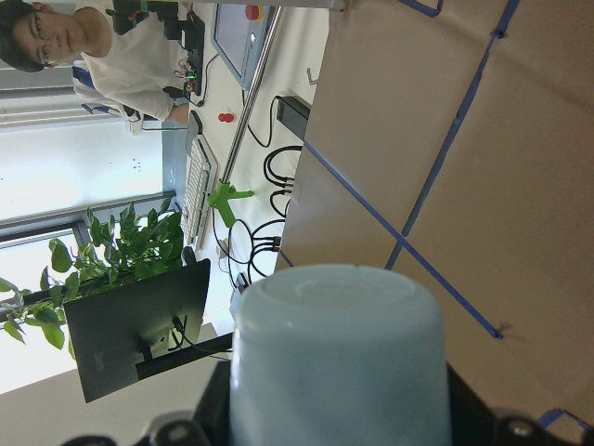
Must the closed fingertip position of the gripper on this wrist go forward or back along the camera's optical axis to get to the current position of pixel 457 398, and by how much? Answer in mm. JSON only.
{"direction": "back", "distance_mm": 36}

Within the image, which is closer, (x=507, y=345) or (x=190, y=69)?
(x=507, y=345)

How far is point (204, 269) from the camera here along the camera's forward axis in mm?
1016

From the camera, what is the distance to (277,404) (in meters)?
0.106

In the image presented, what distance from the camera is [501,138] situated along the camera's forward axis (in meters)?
0.403

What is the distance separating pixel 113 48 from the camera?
1.340 meters

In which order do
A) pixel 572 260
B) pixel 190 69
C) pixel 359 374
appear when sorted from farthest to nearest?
pixel 190 69
pixel 572 260
pixel 359 374

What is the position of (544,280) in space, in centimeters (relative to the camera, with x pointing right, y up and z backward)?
(22.6, -5.3, -39.7)

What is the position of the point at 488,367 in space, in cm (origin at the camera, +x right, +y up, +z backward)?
(20.8, -15.8, -47.3)

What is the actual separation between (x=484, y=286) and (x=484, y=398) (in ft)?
0.446

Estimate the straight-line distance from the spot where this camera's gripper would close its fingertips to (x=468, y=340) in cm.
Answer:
38.2

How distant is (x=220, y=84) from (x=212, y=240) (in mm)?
505

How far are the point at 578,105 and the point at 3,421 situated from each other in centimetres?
274.0

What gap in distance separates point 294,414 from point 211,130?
3.736 ft

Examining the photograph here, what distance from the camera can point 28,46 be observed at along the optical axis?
3.871ft

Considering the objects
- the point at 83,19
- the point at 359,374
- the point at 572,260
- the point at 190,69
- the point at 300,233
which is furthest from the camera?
the point at 83,19

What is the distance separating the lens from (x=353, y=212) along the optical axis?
0.616 meters

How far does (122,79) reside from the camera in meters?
1.426

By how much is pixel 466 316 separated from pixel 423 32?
1.021 ft

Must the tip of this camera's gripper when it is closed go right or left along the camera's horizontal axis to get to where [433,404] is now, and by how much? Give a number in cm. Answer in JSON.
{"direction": "right", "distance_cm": 2.4}

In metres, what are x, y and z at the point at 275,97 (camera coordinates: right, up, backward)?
(-0.046, 0.245, -0.841)

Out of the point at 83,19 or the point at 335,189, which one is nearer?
the point at 335,189

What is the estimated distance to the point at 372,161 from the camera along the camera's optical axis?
1.836 ft

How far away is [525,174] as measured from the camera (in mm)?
391

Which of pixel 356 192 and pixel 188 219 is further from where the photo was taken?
pixel 188 219

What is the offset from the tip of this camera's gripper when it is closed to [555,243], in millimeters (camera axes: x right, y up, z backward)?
(216, 39, -222)

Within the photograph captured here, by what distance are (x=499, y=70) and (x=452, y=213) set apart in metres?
0.151
